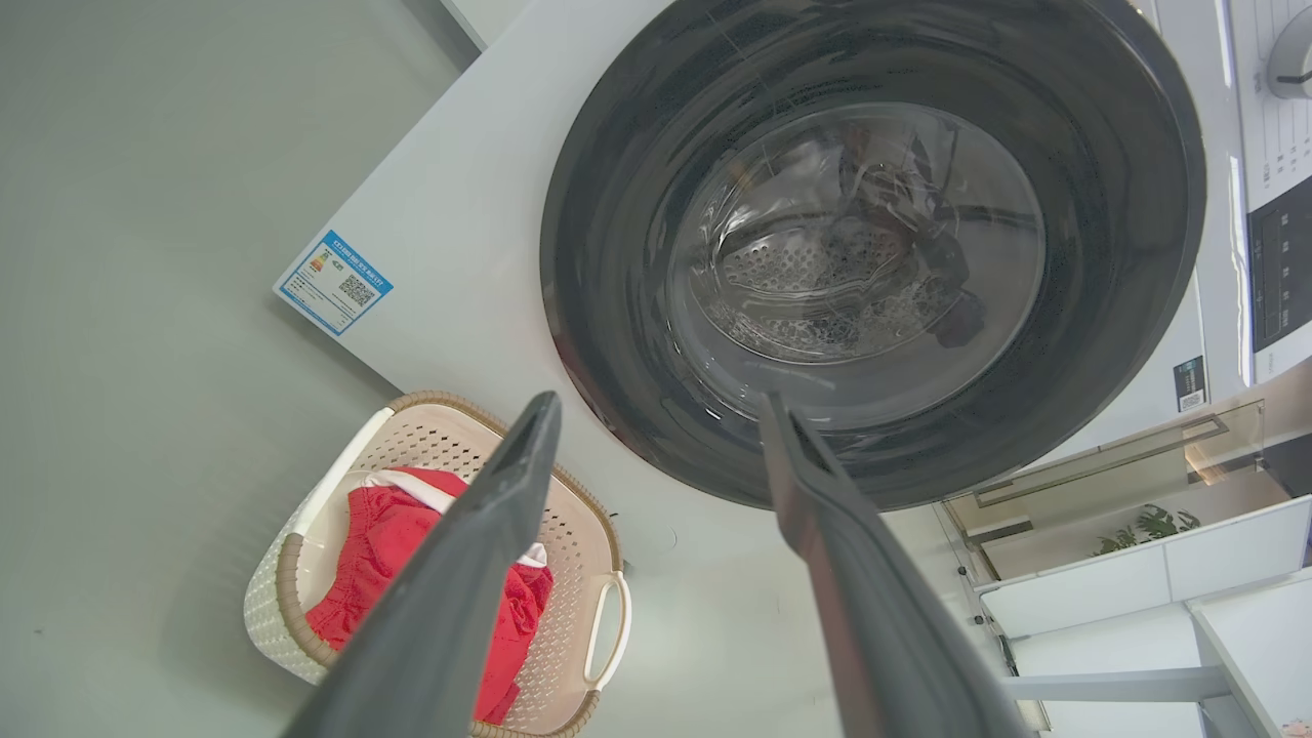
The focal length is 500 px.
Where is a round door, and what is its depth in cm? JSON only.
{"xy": [605, 227], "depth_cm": 36.4}
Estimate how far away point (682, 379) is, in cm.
45.7
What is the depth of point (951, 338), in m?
0.44
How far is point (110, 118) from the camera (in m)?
0.43
